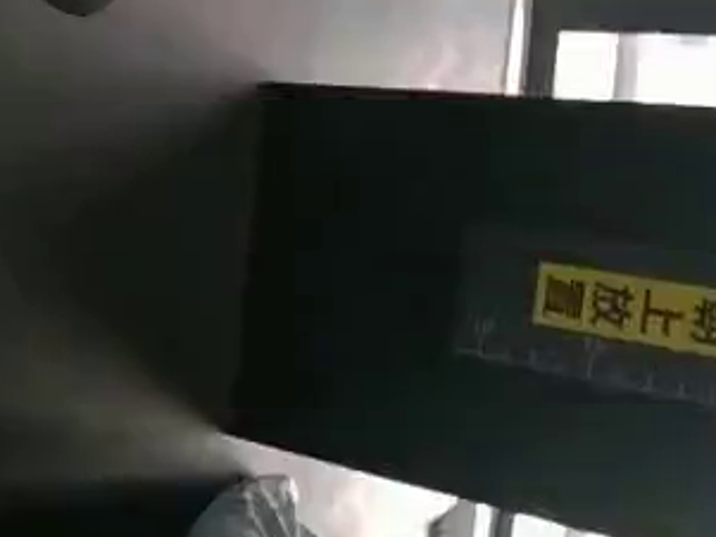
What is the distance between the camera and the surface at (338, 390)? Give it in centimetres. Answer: Around 37.2 cm.
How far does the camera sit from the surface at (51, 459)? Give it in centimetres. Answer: Around 30.6 cm.
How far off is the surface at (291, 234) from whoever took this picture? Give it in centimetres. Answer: Around 37.9 cm.
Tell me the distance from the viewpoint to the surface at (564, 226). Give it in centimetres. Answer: Around 33.9 cm.
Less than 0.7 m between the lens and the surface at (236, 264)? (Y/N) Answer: Y.
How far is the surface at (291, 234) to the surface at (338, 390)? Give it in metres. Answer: Around 0.059 m.
